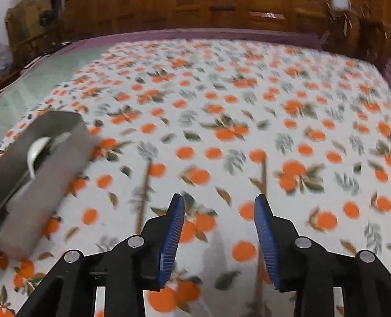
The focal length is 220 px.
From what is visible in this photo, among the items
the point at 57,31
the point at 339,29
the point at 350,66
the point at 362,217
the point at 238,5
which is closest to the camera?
the point at 362,217

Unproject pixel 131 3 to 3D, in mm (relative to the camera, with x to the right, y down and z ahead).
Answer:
(-470, -1049, 1181)

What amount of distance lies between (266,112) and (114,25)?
1526 millimetres

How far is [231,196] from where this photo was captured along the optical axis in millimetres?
217

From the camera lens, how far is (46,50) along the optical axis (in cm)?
141.5

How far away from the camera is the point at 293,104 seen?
1.030 ft

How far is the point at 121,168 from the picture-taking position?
26.1 cm

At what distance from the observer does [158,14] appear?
1163mm

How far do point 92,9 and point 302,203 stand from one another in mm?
1901

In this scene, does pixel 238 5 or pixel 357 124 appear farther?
pixel 238 5

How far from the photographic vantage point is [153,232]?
0.090 m

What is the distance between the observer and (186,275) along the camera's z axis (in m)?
0.167

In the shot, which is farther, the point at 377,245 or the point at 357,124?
the point at 357,124

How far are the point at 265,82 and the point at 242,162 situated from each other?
20.2 cm

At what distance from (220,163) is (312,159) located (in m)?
0.111

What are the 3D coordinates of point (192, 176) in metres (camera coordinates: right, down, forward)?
(-0.003, 0.019, 0.240)

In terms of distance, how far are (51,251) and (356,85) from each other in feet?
1.891

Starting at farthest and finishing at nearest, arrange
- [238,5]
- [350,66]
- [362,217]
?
[238,5] > [350,66] > [362,217]

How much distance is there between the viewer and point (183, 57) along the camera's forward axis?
49.6cm

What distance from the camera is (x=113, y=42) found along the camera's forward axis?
1144 millimetres

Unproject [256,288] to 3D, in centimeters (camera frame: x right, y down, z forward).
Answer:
(4.6, 10.7, 15.0)

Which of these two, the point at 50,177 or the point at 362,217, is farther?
the point at 50,177

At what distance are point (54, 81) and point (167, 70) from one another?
39.4cm
